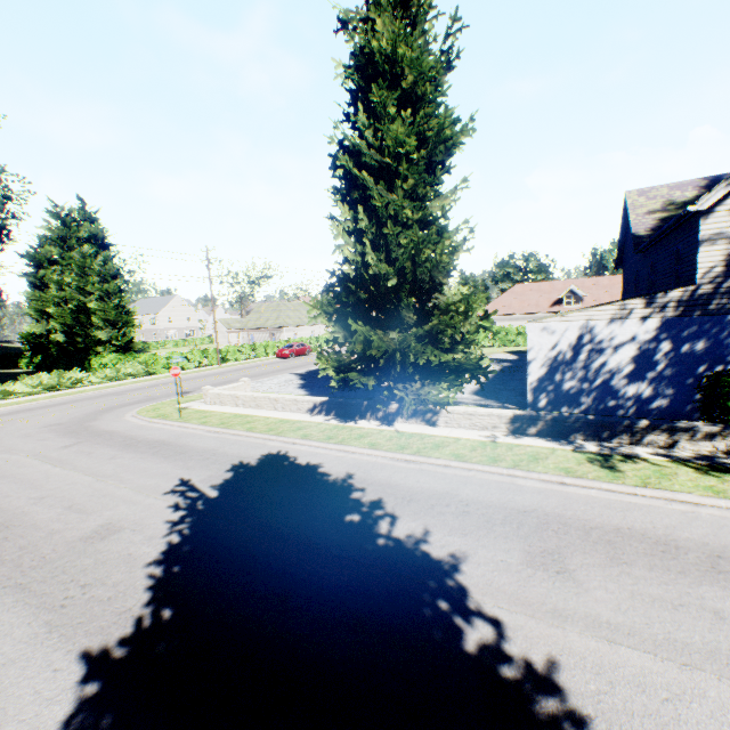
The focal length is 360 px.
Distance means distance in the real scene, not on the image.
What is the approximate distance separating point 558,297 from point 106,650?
54.7 m

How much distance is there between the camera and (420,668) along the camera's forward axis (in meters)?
4.23

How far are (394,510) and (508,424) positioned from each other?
229 inches

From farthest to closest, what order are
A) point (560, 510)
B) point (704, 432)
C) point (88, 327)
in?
1. point (88, 327)
2. point (704, 432)
3. point (560, 510)

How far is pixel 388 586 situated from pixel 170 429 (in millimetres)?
12686

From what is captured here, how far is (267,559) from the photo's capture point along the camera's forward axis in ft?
20.9

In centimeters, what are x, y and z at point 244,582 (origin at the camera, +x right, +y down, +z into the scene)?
(-192, 347, 582)

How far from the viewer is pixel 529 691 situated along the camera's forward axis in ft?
12.8

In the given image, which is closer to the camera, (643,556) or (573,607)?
(573,607)

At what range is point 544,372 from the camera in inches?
563

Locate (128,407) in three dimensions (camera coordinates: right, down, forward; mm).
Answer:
(-12736, 2302, 19641)

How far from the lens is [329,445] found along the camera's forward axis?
11695 mm

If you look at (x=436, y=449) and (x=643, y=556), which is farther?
(x=436, y=449)

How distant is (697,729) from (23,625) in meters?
8.25

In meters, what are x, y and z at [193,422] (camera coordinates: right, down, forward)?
(-7.27, 2.44, 15.46)

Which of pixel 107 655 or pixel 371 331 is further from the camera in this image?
pixel 371 331

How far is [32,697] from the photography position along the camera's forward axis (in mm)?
4176

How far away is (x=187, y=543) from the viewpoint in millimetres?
6965

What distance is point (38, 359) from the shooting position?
4478cm

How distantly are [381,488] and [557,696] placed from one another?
17.0 ft

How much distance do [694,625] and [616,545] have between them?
1620mm

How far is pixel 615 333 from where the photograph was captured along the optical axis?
42.7 feet

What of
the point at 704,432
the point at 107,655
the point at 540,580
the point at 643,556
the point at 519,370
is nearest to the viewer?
the point at 107,655
